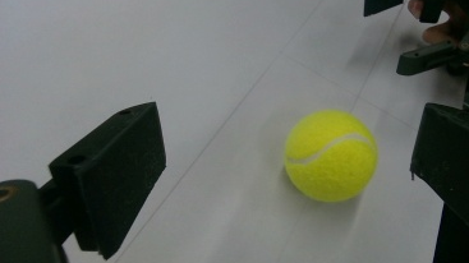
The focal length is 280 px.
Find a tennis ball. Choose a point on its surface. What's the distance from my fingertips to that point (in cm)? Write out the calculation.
Where the fingertips would meet: pixel (282, 127), depth ≈ 10.8 cm
Tennis ball: pixel (331, 150), depth ≈ 17.5 cm
Forward = object depth - fingertip depth = 17.5 - 10.8 = 6.7 cm
Right of the fingertips ≈ 3.4 cm
Down from the fingertips ≈ 1.1 cm
Total distance = sqrt(forward^2 + right^2 + down^2) = sqrt(6.7^2 + 3.4^2 + 1.1^2) = 7.6 cm
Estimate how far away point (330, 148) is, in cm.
17.6
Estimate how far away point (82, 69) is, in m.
0.23
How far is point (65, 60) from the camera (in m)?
0.23
